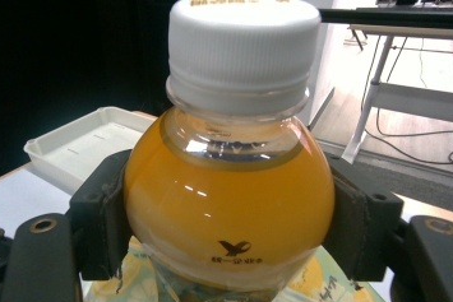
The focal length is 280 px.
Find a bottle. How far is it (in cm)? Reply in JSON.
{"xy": [229, 181], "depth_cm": 6.6}
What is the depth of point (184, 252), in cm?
6.9
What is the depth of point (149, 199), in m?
0.073
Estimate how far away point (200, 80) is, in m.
0.059
